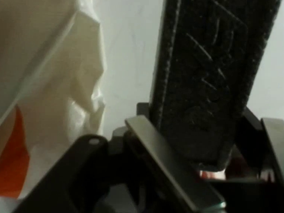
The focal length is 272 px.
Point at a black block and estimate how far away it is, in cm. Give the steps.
Position in the image: (218, 38)
Edges: (160, 32), (259, 63)
Size in pixels = √((259 - 160)² + (63 - 32)²) = 104 px
Physical size ≈ 5.3 cm
Depth = focal length × physical size / size in pixels = 272 × 5.3 / 104 = 13.9 cm
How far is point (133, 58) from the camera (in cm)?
24.2
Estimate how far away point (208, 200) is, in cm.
7.3
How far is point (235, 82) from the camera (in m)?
0.144
